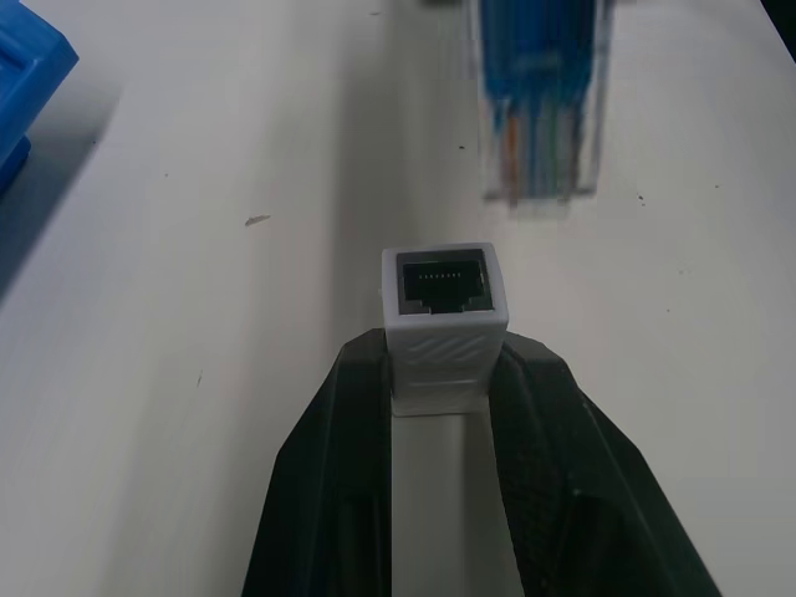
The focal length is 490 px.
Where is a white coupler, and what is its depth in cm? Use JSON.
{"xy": [444, 321], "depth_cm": 7.9}
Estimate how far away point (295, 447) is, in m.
0.067
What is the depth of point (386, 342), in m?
0.089
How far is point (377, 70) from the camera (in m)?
0.165
